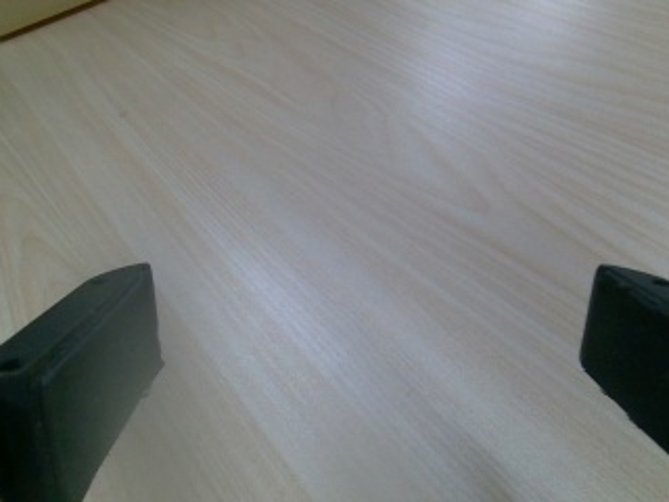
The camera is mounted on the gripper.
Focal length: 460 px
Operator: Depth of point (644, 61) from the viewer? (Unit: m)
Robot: Roughly 0.260 meters.
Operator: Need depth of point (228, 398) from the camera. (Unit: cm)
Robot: Roughly 16.2 centimeters.
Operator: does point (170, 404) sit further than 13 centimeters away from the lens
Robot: yes
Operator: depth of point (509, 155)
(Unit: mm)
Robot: I'd say 224 millimeters.
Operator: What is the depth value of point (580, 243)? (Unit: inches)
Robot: The depth is 7.4 inches.
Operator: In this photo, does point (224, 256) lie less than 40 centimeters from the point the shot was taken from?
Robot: yes
